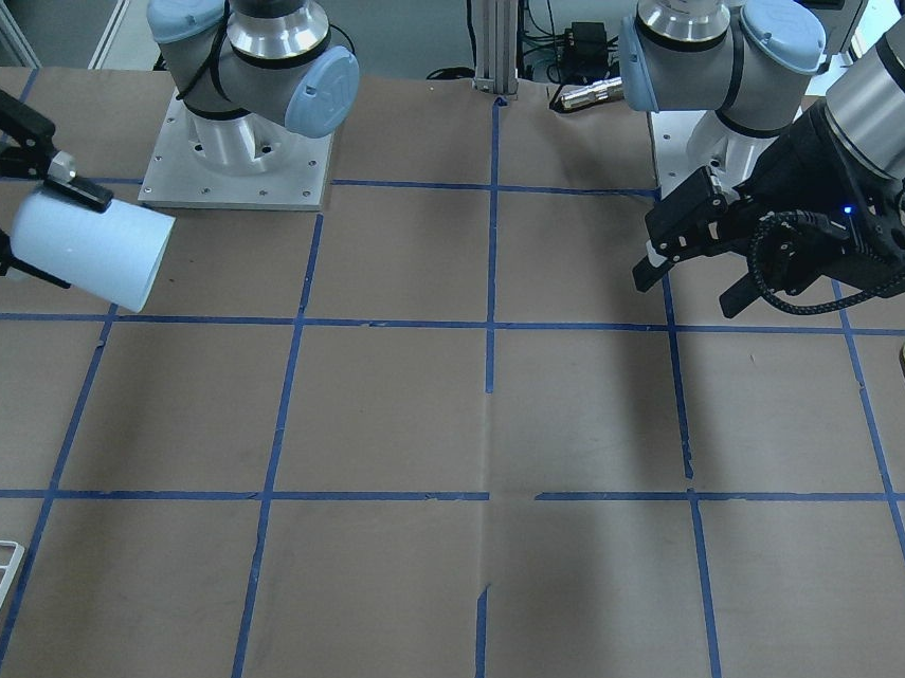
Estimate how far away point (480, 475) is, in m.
0.862
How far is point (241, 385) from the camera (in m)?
0.909
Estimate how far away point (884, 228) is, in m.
0.424
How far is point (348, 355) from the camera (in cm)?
93.7
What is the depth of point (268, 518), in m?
0.827
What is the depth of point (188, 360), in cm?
92.1
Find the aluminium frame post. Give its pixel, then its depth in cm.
(496, 21), 109.3 cm
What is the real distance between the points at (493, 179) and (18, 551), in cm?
75.5
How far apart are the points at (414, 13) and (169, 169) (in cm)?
155.3
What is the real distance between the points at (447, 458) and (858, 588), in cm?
48.7
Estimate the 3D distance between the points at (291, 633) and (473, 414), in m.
0.314
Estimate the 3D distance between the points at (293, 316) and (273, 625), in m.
0.395
